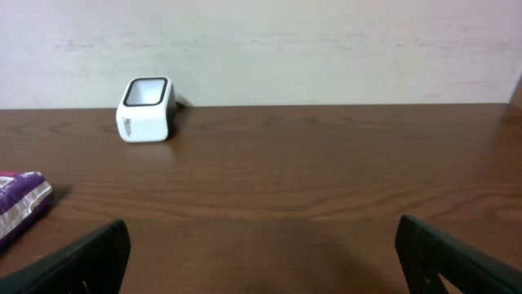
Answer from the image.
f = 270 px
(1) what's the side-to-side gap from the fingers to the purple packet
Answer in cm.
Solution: It's 27.4 centimeters to the left.
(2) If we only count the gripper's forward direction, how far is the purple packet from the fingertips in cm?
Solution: About 18.4 centimeters.
